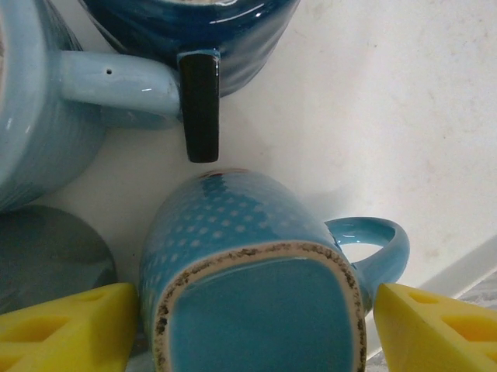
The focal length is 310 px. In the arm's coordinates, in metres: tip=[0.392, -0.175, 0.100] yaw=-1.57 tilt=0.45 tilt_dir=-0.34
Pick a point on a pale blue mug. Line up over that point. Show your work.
Pale blue mug: at (251, 287)
Where the gripper would land: (256, 300)
Gap right in the picture ≈ -0.006 m
Gap up in the picture ≈ 0.013 m
Picture right, in the arm's axes = (cos(yaw), sin(yaw)) = (cos(-1.57), sin(-1.57)) = (0.001, -1.000)
Picture up, in the arm's axes = (-sin(yaw), cos(yaw)) = (1.000, 0.001)
Move = gap right × picture right + gap up × picture up = -0.006 × (0.001, -1.000) + 0.013 × (1.000, 0.001) = (0.013, 0.006) m
Goal = tip + move = (0.392, -0.175) + (0.013, 0.006) = (0.405, -0.169) m
Length of the move = √(0.013² + 0.006²) = 0.014 m
Lined up before moving (within 0.02 m)? 0.014 < 0.02, so yes
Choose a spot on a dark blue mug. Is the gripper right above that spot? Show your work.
Dark blue mug: at (218, 43)
Where the gripper would land: (256, 300)
Gap right in the picture ≈ -0.012 m
Gap up in the picture ≈ 0.077 m
Picture right, in the arm's axes = (cos(yaw), sin(yaw)) = (cos(-1.57), sin(-1.57)) = (0.001, -1.000)
Picture up, in the arm's axes = (-sin(yaw), cos(yaw)) = (1.000, 0.001)
Move = gap right × picture right + gap up × picture up = -0.012 × (0.001, -1.000) + 0.077 × (1.000, 0.001) = (0.077, 0.012) m
Goal = tip + move = (0.392, -0.175) + (0.077, 0.012) = (0.469, -0.163) m
Length of the move = √(0.077² + 0.012²) = 0.078 m
Lined up (within 0.02 m)? 0.078 ≥ 0.02, so no
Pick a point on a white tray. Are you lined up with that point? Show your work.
White tray: at (368, 112)
Where the gripper would land: (256, 300)
Gap right in the picture ≈ 0.080 m
Gap up in the picture ≈ 0.076 m
Picture right, in the arm's axes = (cos(yaw), sin(yaw)) = (cos(-1.57), sin(-1.57)) = (0.001, -1.000)
Picture up, in the arm's axes = (-sin(yaw), cos(yaw)) = (1.000, 0.001)
Move = gap right × picture right + gap up × picture up = 0.080 × (0.001, -1.000) + 0.076 × (1.000, 0.001) = (0.076, -0.080) m
Goal = tip + move = (0.392, -0.175) + (0.076, -0.080) = (0.468, -0.255) m
Length of the move = √(0.076² + (-0.080)²) = 0.110 m
Lined up (within 0.02 m)? 0.110 ≥ 0.02, so no
